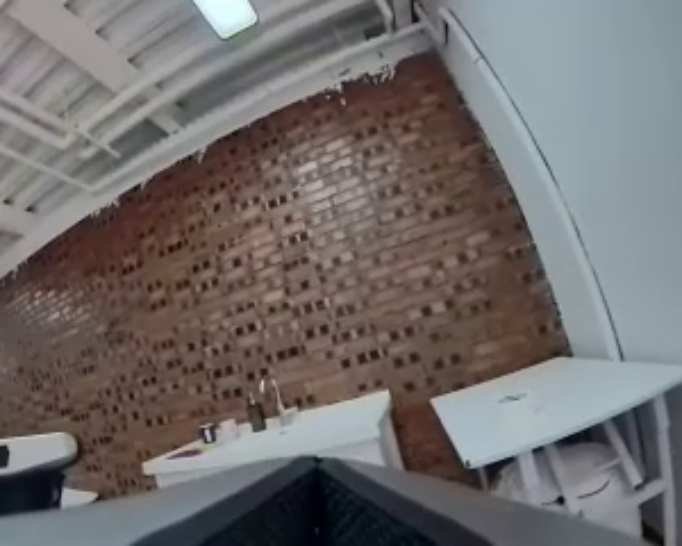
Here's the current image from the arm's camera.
Operator: For this image, determine the depth of point (67, 415).
Robot: 193 centimeters
Operator: For this image, determine the depth of point (483, 269).
Robot: 152 centimeters
Operator: For this image, determine the depth of point (426, 37).
Robot: 181 centimeters
Operator: For this image, determine the depth of point (123, 490).
Robot: 172 centimeters
Operator: For this image, determine the depth of point (571, 53).
Robot: 74 centimeters
Operator: For this image, determine the depth of point (301, 137).
Robot: 187 centimeters
Operator: what depth is point (339, 308) at
Robot: 164 centimeters
